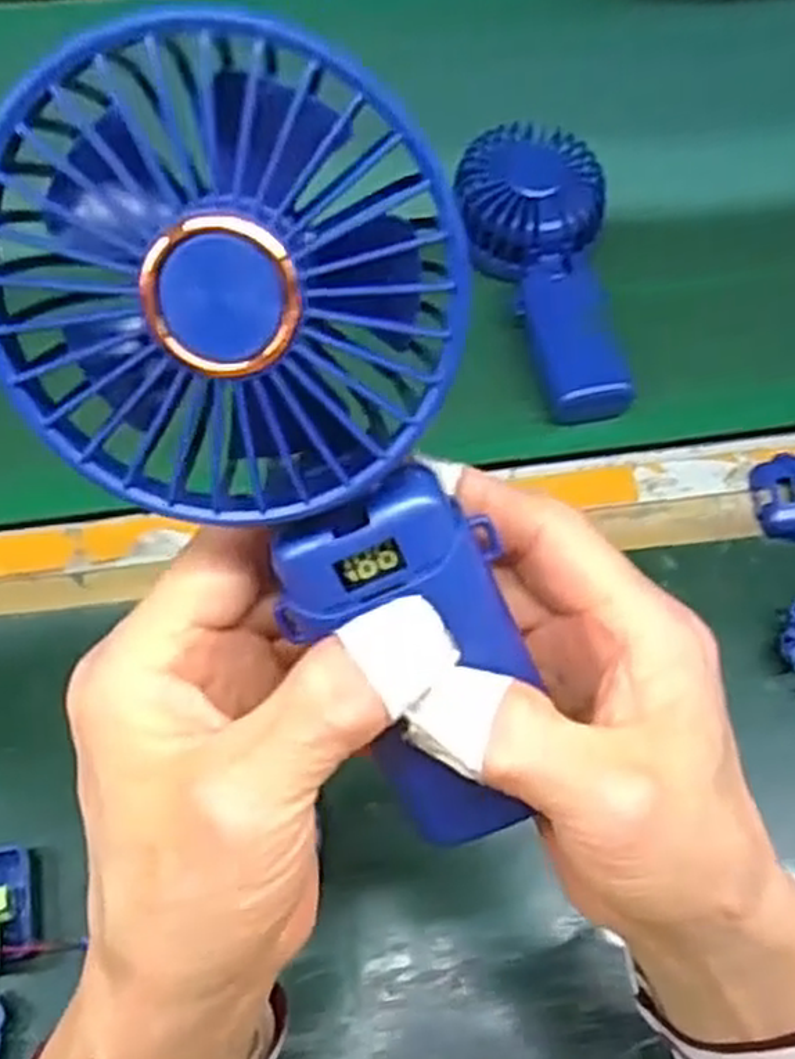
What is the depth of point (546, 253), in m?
0.506
